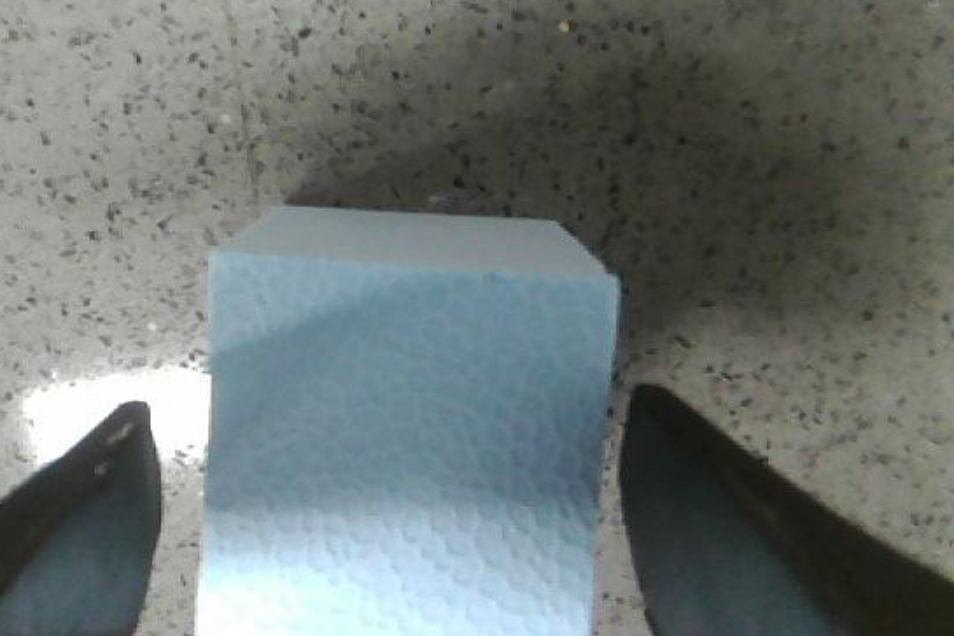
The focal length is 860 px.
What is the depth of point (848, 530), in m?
0.080
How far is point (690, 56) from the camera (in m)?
0.181
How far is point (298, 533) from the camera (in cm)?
13.2
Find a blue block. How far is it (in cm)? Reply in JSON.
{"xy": [412, 365], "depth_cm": 12.9}
